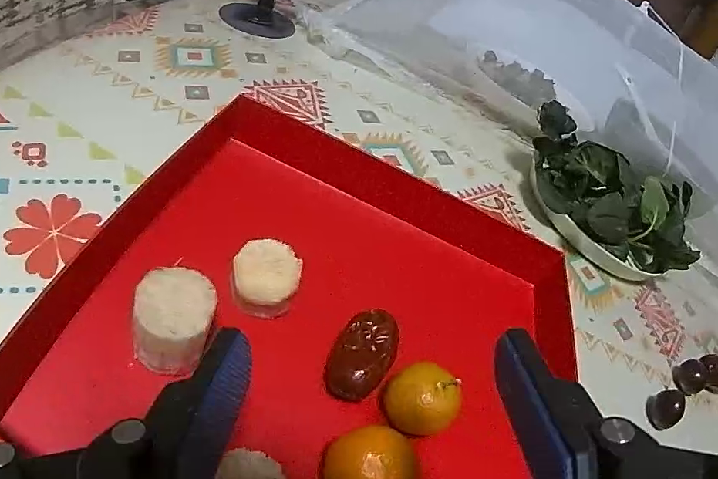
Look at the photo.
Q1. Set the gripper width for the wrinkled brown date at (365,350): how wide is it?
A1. Approximately 2.6 centimetres.

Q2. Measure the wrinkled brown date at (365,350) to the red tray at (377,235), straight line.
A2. Approximately 10.2 centimetres.

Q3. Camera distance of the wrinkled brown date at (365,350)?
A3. Approximately 19.4 centimetres.

